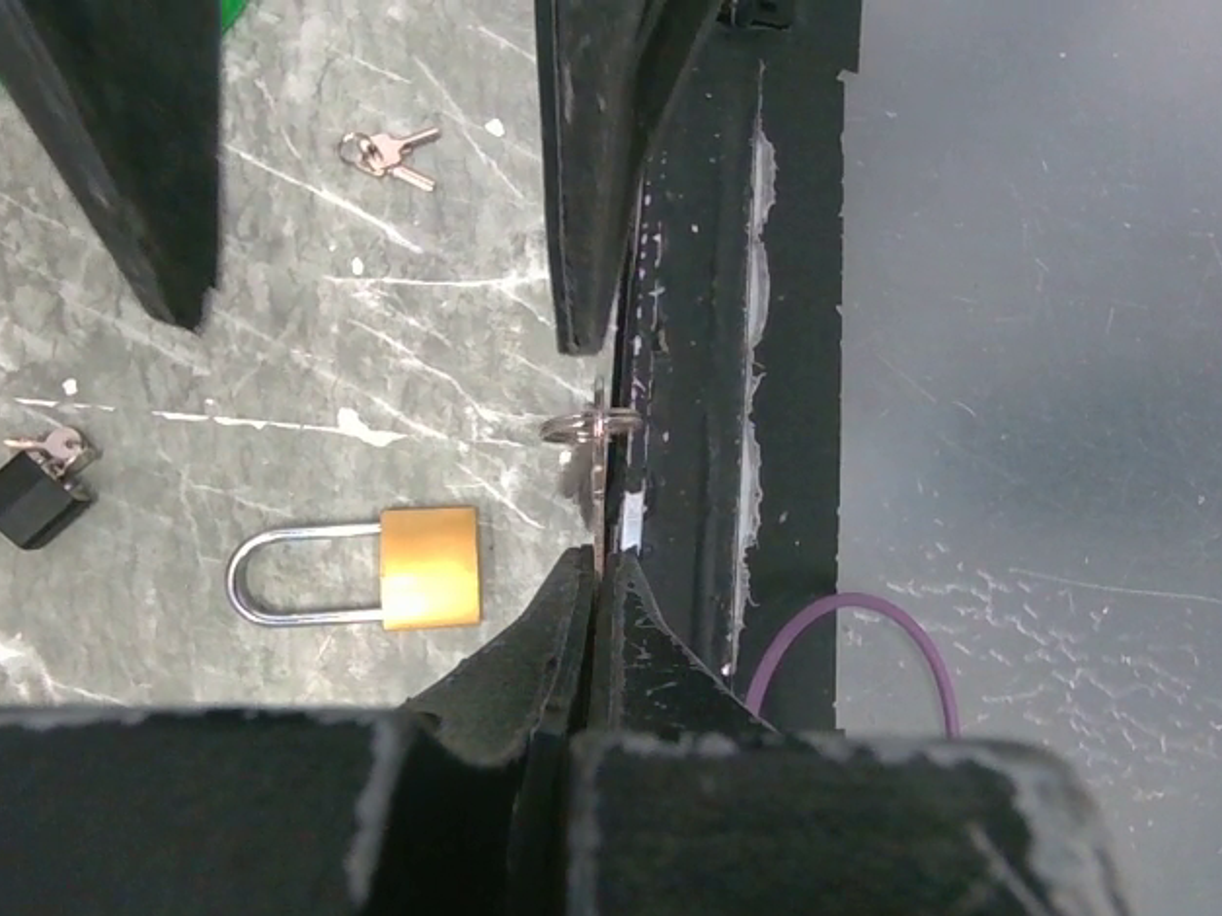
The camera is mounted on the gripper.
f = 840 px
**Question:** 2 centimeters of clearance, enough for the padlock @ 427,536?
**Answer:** no

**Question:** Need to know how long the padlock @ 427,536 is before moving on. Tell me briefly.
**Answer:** Around 11.7 centimeters long.

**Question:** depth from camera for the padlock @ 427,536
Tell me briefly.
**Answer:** About 39.6 centimeters from the camera.

